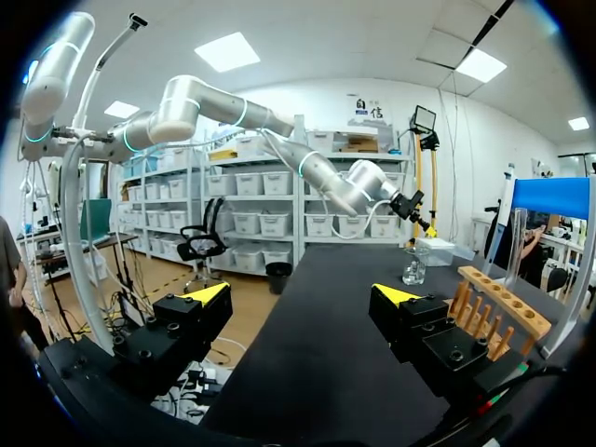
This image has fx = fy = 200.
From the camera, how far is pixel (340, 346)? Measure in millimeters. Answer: 235 millimeters
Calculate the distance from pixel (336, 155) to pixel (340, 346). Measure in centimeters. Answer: 180.7 centimeters
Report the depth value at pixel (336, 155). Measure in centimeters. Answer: 183.7 centimeters
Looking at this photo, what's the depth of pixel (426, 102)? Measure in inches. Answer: 78.8 inches
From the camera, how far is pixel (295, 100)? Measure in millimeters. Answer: 2341 millimeters
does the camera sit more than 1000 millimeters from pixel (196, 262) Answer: yep
